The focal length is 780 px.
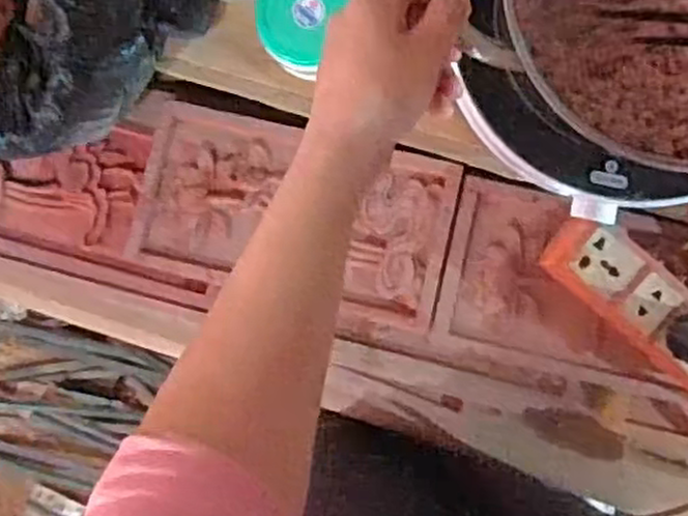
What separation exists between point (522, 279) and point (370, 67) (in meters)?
0.298

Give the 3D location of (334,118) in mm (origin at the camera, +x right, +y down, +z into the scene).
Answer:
(-5, -68, 369)

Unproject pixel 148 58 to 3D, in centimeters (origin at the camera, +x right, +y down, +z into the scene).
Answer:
(-15.3, -15.7, 59.5)

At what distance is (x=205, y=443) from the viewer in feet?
1.030

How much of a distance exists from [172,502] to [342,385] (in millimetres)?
543

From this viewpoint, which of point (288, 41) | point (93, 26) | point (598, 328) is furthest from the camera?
point (598, 328)

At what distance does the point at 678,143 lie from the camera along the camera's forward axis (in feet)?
1.647

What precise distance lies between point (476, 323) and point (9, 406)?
1.059 m

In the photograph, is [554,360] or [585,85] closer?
[585,85]

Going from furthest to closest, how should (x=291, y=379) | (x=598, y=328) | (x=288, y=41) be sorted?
(x=598, y=328) > (x=288, y=41) > (x=291, y=379)

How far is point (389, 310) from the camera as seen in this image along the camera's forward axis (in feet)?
2.062

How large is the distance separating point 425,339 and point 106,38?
32.9 centimetres

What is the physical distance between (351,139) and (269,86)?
10.70 inches

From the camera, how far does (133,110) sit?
25.64 inches

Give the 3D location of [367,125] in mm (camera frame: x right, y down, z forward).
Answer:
(11, -64, 370)

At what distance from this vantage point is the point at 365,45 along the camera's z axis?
381mm

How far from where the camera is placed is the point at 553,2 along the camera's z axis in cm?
50.0

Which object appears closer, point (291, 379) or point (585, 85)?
point (291, 379)

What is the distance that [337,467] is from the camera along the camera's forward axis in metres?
0.825

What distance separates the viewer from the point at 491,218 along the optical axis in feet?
2.032

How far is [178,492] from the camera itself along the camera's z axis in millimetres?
302
